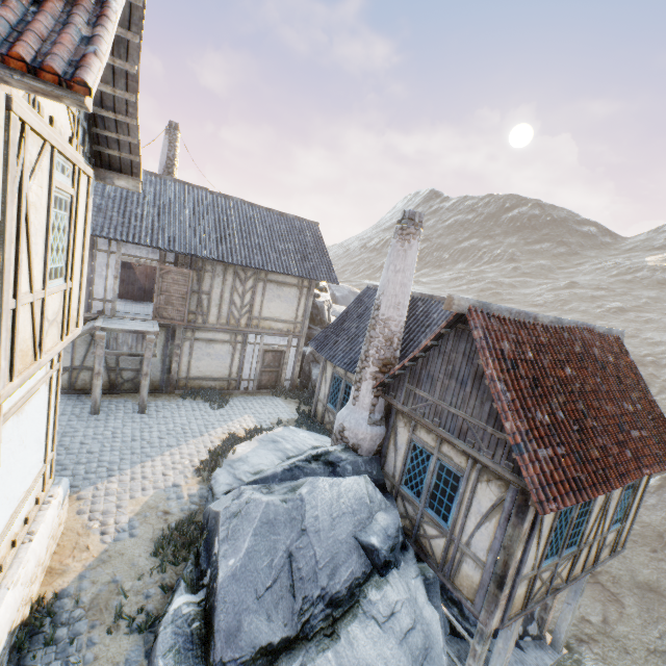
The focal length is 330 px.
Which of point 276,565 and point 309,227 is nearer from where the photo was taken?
point 276,565

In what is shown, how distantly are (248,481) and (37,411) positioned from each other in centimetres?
470

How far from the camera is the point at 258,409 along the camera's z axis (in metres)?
14.2

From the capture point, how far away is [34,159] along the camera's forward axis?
12.2ft

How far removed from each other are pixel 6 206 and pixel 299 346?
1357 centimetres

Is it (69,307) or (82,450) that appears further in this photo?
(82,450)

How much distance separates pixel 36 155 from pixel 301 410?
1263 centimetres

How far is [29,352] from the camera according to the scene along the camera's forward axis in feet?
13.9

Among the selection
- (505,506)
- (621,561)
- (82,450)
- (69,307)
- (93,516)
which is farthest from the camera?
(621,561)

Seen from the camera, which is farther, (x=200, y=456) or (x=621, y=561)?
(x=621, y=561)

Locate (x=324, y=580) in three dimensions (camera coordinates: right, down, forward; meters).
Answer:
(-0.16, 4.51, 6.08)

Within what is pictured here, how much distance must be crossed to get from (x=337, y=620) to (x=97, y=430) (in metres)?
8.93

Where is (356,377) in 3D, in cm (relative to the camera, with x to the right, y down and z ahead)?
(68, 128, 960)

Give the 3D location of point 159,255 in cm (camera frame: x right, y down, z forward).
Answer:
(-658, -294, 1265)

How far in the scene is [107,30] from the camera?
3.04 metres

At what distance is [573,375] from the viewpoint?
7984mm

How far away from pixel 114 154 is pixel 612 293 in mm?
74559

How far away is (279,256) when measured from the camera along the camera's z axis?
15242 millimetres

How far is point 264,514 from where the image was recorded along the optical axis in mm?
6250

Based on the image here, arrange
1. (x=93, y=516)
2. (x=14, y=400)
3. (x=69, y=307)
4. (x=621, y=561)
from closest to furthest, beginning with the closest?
(x=14, y=400)
(x=69, y=307)
(x=93, y=516)
(x=621, y=561)

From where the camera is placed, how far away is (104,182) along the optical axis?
6.54m

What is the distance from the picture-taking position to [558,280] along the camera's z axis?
233 feet

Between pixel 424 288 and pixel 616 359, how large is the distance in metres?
67.0
